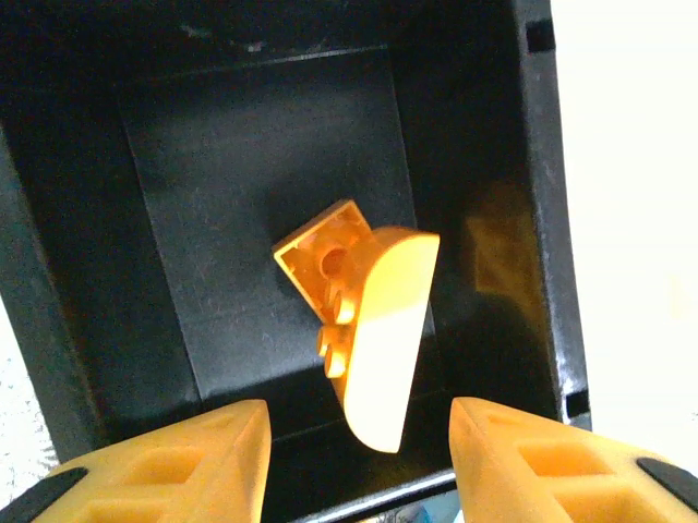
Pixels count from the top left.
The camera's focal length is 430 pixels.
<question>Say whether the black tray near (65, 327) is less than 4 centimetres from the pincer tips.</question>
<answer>no</answer>
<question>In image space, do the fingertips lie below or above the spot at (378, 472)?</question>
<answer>above</answer>
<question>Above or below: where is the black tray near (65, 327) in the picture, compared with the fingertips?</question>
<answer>above</answer>
